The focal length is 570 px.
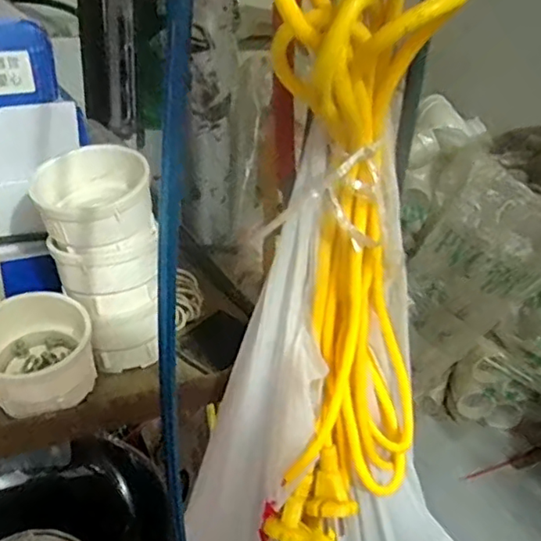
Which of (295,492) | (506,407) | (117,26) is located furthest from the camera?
(506,407)

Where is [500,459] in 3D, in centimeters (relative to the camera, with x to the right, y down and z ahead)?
(80.3, 66.4, 200.9)

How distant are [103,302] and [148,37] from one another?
14.16 inches

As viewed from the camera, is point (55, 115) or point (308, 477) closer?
point (308, 477)

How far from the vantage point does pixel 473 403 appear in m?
2.004

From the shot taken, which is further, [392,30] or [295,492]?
[295,492]

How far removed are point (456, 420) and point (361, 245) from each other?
1.909 meters

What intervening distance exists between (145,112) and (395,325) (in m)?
0.415

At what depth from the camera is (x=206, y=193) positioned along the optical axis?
60.4cm

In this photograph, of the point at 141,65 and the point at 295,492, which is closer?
the point at 295,492

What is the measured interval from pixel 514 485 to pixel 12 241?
1.809m

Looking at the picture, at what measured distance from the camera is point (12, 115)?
0.468 metres

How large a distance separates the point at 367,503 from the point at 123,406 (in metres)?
0.196

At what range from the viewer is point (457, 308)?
1894mm

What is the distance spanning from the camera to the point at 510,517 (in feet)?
5.718

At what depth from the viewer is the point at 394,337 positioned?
0.419m

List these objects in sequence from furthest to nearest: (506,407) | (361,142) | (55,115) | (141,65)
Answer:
(506,407) > (141,65) > (55,115) > (361,142)

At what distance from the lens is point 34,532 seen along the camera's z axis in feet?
2.185

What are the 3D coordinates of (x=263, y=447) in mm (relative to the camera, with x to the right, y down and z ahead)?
(-5, 128, 404)

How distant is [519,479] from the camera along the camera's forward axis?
185.6cm

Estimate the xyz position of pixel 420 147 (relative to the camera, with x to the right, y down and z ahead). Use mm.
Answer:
(477, -386, 1939)

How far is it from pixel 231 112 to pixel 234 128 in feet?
0.054

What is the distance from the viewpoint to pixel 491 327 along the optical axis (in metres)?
1.871
